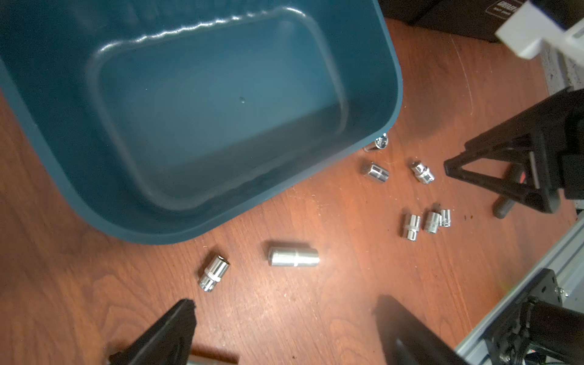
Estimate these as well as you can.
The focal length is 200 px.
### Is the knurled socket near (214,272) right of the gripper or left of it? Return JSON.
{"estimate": "left"}

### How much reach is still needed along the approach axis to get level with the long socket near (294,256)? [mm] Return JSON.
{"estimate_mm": 80}

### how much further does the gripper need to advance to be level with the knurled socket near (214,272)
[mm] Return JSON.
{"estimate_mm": 58}

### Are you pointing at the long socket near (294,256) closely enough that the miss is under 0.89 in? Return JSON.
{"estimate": false}

